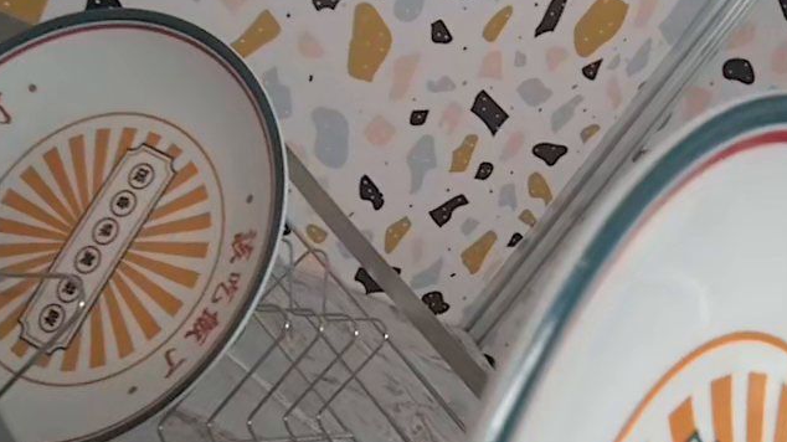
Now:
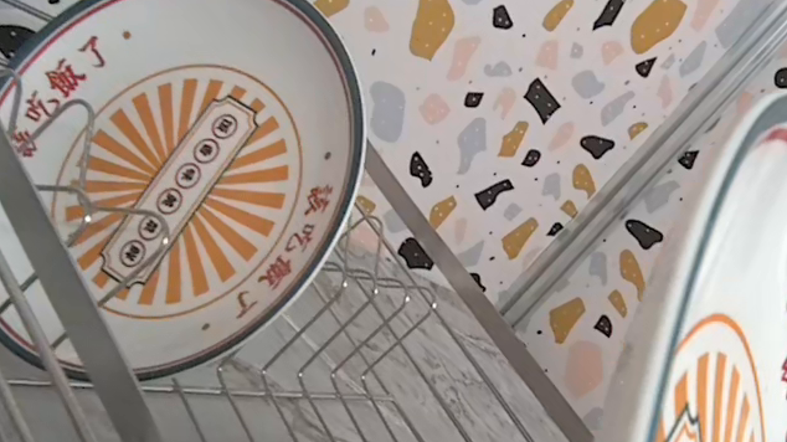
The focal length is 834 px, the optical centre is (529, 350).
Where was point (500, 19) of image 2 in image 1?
[439, 34]
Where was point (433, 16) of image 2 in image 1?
[370, 37]
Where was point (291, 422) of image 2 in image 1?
out of view
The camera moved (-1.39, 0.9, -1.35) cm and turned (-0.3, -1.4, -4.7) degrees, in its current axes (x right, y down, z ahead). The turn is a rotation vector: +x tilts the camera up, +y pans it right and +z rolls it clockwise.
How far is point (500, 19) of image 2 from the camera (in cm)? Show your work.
Match in image 1: (439, 34)
Lens distortion: small, but non-square pixels can throw off triangulation
Depth ≈ 73.6 cm
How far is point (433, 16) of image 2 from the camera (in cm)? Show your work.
Match in image 1: (370, 37)
Lens distortion: small, but non-square pixels can throw off triangulation
Depth ≈ 69.8 cm
